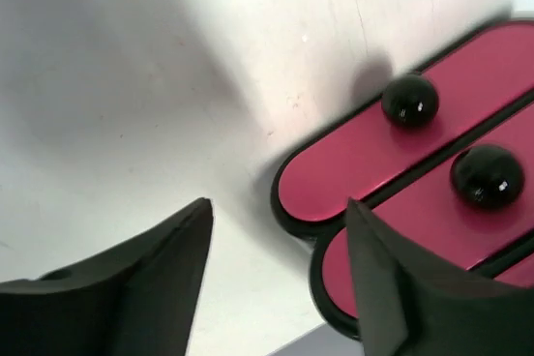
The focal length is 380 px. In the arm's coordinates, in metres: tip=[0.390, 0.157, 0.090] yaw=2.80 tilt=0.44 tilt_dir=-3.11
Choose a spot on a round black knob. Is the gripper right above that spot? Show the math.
Round black knob: at (486, 172)
Going straight down, the gripper lands at: (225, 105)
Error right in the picture ≈ 0.087 m
Error up in the picture ≈ 0.003 m
Picture right, in the arm's axes = (cos(yaw), sin(yaw)) = (cos(2.80), sin(2.80)) = (-0.942, 0.335)
Picture up, in the arm's axes = (-sin(yaw), cos(yaw)) = (-0.335, -0.942)
Move = error right × picture right + error up × picture up = 0.087 × (-0.942, 0.335) + 0.003 × (-0.335, -0.942) = (-0.083, 0.026) m
New position = tip + move = (0.390, 0.157) + (-0.083, 0.026) = (0.307, 0.183) m
Length of the move = √((-0.083)² + 0.026²) = 0.087 m
Lined up (within 0.02 m)? 0.087 ≥ 0.02, so no
